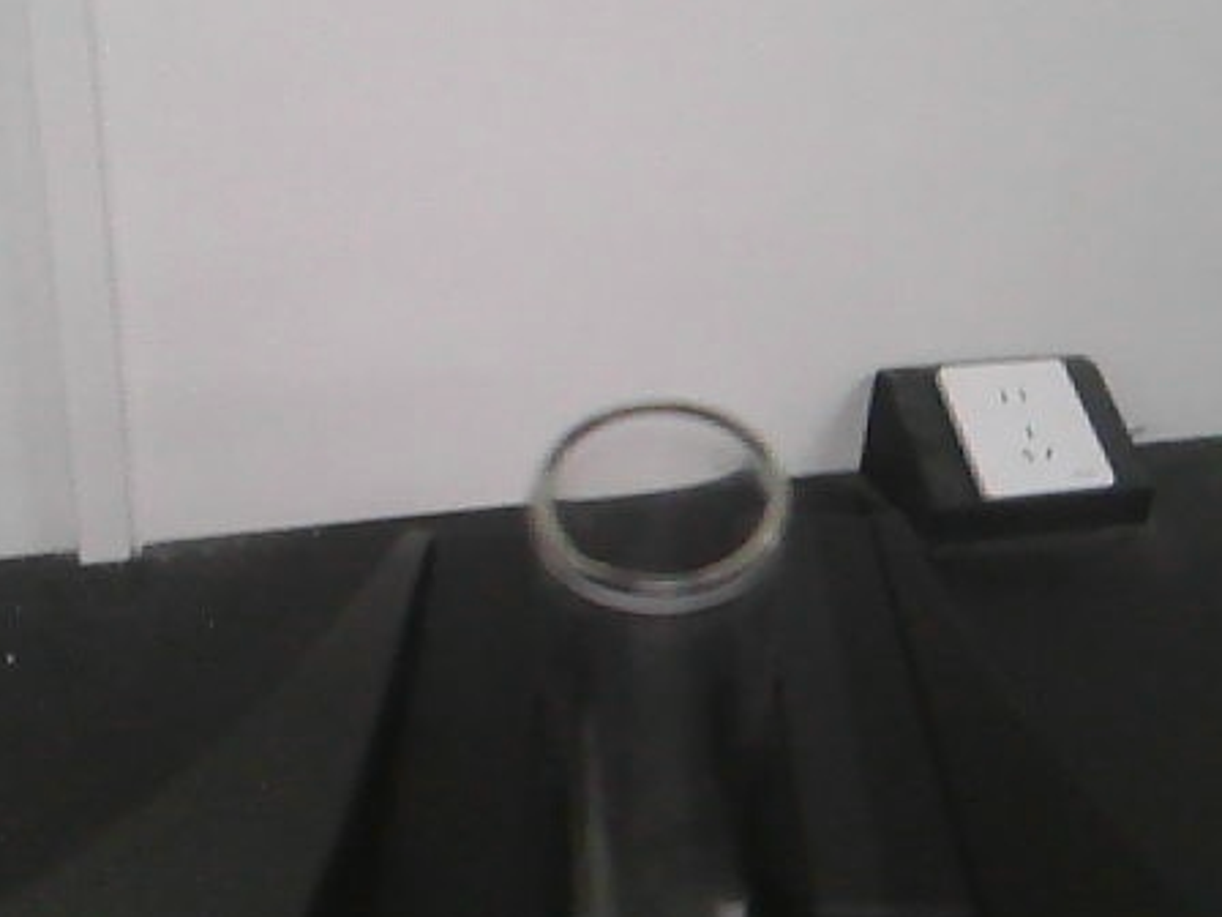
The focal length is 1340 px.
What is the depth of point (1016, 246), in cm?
80.1
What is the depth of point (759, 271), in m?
0.754
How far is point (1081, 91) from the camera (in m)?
0.775
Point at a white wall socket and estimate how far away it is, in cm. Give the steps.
Location: (1018, 413)
Opposite edges: (999, 363), (1050, 492)
Size in pixels = sqrt((1050 - 999)**2 + (492 - 363)**2) = 139 px
Physical size ~ 8.4 cm
Depth = focal length * physical size / size in pixels = 1340 * 8.4 / 139 = 81.0 cm
